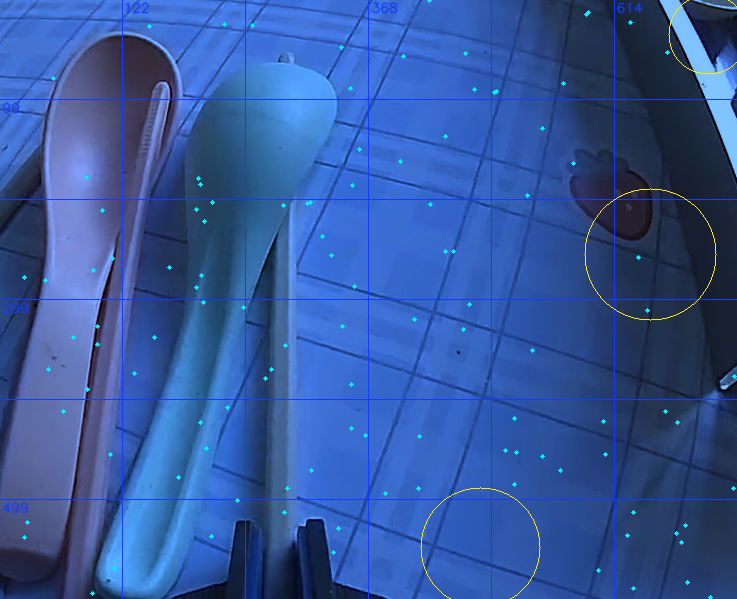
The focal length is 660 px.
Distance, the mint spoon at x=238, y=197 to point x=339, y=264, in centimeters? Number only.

3.0

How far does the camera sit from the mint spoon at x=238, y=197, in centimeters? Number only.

15.2

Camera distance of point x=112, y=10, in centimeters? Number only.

22.2

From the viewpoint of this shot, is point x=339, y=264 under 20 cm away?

Yes.

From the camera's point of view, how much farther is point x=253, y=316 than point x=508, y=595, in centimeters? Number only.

3.1

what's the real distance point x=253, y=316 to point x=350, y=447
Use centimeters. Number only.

3.9

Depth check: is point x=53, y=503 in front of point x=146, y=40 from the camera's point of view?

Yes.

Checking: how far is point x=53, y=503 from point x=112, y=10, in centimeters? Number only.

18.9

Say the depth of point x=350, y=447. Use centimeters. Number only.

13.8

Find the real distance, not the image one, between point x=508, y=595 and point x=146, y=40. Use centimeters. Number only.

17.2

